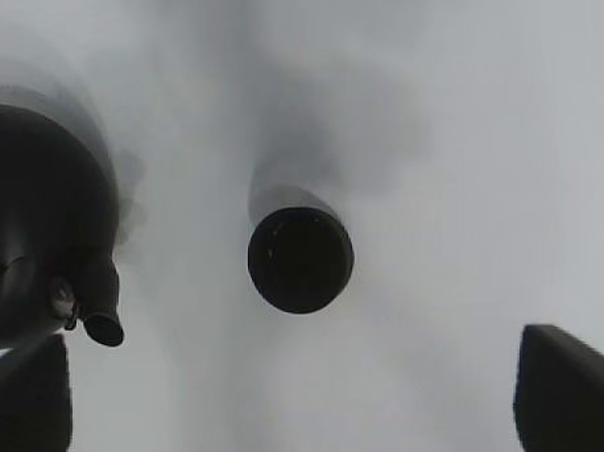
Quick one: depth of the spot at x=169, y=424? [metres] It's about 0.374 metres away.
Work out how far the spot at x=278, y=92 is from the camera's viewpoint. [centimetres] That's 32.8 centimetres.
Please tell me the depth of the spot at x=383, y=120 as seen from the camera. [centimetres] Depth: 31.8 centimetres.
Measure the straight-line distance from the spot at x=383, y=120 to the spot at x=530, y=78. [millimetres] 68 millimetres or so.
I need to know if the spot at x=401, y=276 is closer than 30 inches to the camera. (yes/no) Yes.
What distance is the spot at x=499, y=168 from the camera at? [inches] It's about 12.1 inches away.
